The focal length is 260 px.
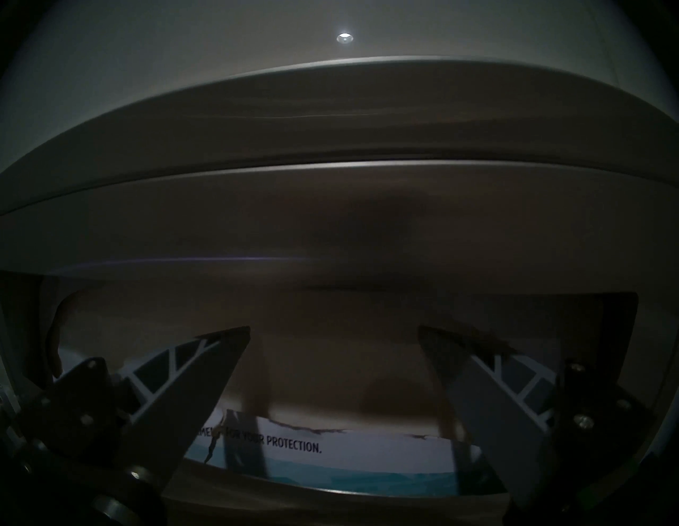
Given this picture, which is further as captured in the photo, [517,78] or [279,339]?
[279,339]

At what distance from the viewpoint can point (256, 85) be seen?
0.209 feet

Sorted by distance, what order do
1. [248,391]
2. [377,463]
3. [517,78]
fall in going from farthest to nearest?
1. [248,391]
2. [377,463]
3. [517,78]

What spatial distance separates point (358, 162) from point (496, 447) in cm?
8.6

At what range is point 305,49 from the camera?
0.068 metres

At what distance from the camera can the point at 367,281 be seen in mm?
69

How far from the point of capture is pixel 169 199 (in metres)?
0.072

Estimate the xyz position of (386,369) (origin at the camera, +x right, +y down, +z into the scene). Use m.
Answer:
(0.023, 0.048, 0.110)

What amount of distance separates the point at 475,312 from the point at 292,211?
0.276 ft

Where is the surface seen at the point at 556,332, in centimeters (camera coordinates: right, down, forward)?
(9.4, 3.0, 9.5)

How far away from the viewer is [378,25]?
0.211 ft

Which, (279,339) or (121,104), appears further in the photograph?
(279,339)

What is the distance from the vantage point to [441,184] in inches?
2.39

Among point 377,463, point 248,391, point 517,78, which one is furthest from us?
point 248,391

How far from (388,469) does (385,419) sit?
0.067 feet

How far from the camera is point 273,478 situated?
0.102m

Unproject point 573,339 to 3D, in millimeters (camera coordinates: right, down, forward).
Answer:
(103, 34, 94)

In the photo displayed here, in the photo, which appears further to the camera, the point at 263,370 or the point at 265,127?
the point at 263,370

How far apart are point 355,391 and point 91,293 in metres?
0.169

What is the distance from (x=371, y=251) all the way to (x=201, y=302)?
0.101 meters

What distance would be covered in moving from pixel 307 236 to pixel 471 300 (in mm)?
75

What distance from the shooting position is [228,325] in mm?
124

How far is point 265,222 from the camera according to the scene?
0.069m
